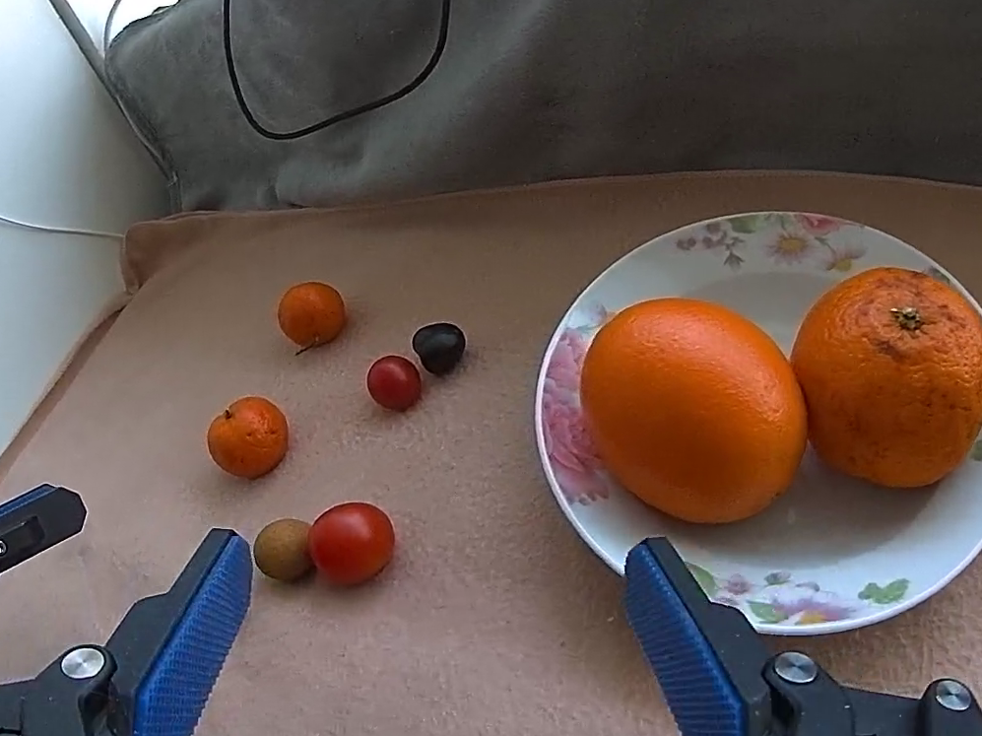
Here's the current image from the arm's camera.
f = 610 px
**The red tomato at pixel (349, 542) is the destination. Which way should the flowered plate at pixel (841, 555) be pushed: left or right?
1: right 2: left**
2: left

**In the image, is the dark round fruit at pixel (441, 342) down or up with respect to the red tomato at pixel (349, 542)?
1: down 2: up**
2: up

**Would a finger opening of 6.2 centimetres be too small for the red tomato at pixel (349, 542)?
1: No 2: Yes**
1: No

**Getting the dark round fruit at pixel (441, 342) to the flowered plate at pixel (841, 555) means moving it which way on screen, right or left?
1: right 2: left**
1: right

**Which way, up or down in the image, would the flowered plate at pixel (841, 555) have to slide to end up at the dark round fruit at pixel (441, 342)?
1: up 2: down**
1: up

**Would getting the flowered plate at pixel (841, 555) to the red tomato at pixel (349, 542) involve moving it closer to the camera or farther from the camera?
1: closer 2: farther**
2: farther

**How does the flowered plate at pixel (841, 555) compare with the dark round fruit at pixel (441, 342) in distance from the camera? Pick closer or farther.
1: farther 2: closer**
2: closer

